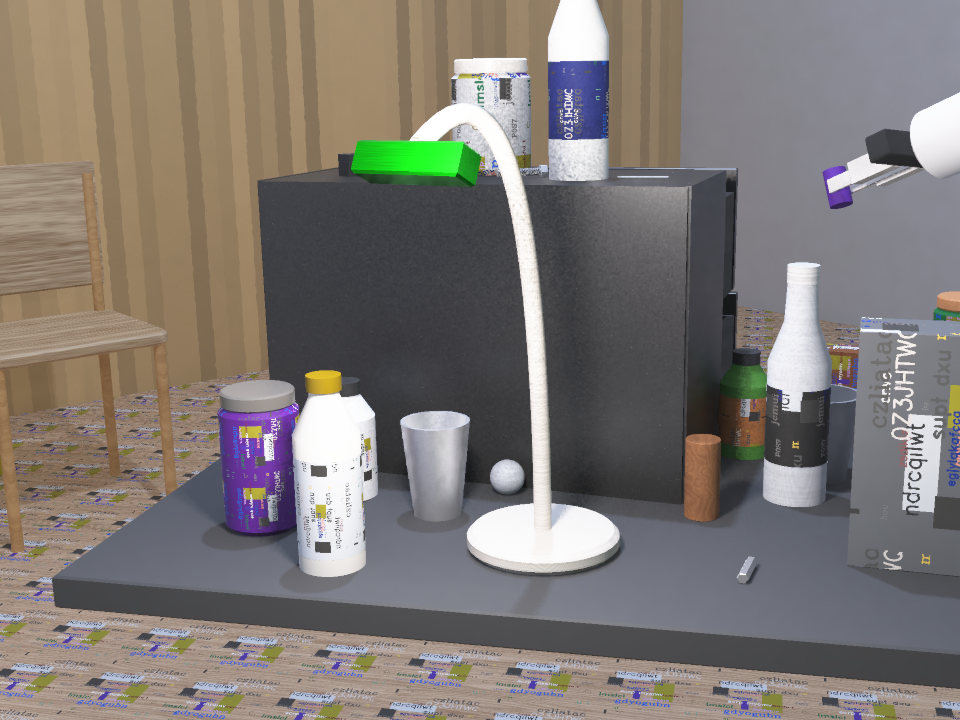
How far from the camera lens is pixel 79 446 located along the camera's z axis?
3.531 m

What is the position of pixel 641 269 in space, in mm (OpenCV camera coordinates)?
(152, -85, 1124)

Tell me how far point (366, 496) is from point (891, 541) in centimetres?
49.8

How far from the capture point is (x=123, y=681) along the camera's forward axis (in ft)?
7.011

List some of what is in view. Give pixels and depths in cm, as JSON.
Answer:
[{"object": "bottle", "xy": [328, 481], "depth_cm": 99.1}, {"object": "jar", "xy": [258, 456], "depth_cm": 107.9}]

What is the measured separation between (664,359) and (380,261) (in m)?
0.307

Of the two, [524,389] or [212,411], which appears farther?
[212,411]

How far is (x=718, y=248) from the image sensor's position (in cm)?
125.2

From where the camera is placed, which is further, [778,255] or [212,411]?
[778,255]

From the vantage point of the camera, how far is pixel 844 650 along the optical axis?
0.878m

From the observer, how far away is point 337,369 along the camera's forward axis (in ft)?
4.156

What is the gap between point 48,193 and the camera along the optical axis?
302.7 cm

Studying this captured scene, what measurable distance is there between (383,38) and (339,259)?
344.4cm

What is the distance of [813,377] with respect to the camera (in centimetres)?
112.1

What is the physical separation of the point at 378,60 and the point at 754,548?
3.729 m

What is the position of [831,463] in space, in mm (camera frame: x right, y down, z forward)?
(355, 104, 1204)

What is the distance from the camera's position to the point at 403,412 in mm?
1250

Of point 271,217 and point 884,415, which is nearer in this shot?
point 884,415
